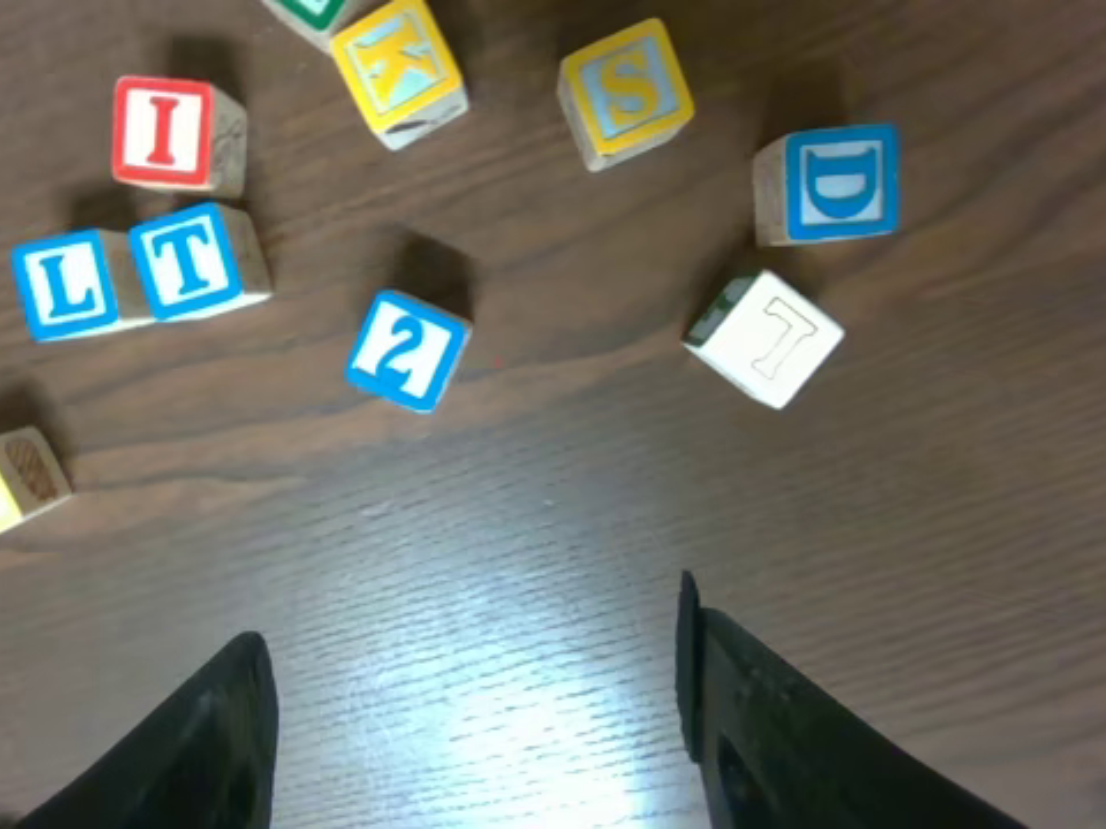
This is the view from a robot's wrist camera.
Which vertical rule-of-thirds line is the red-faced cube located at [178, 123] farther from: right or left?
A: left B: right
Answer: B
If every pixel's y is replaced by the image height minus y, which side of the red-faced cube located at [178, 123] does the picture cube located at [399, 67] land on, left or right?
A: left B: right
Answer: B
